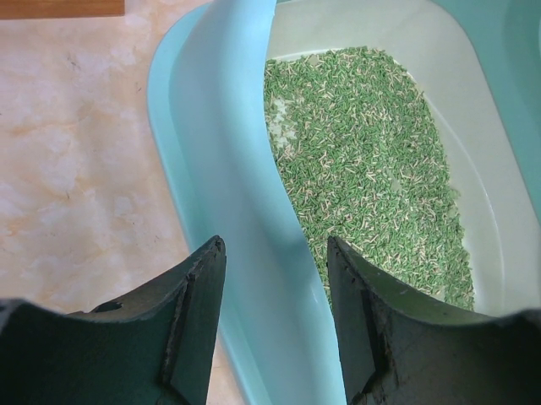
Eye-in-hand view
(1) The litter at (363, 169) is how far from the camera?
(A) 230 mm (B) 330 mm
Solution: B
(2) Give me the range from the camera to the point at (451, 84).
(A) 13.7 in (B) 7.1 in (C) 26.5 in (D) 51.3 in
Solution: A
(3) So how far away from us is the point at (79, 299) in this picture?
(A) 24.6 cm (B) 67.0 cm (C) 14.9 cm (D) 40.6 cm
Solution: A
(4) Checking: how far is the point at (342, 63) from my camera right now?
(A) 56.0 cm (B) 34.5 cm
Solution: B
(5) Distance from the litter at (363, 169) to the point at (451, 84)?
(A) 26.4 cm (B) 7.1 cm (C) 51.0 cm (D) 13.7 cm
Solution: D
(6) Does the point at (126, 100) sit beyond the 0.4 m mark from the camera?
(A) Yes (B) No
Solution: B
